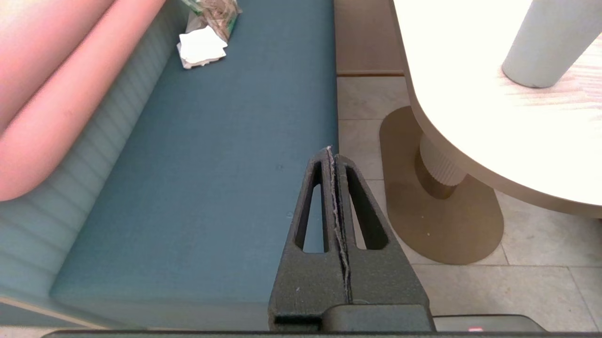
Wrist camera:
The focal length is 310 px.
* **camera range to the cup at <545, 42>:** 314 mm
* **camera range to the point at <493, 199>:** 1123 mm
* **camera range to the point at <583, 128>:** 317 mm
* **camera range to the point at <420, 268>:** 1006 mm
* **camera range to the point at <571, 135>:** 311 mm
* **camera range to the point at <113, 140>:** 746 mm
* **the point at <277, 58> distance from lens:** 947 mm
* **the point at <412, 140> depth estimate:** 1312 mm
